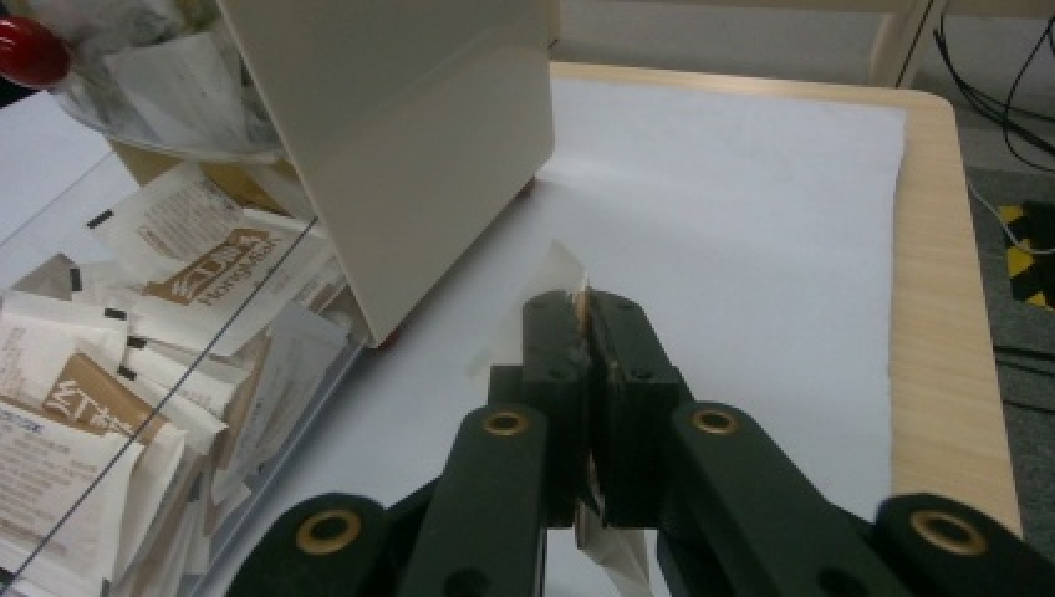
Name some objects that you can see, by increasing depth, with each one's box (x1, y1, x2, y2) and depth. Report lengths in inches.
1. clear plastic jar: [2, 0, 281, 162]; 5.6 in
2. clear plastic bin: [0, 154, 366, 595]; 5.9 in

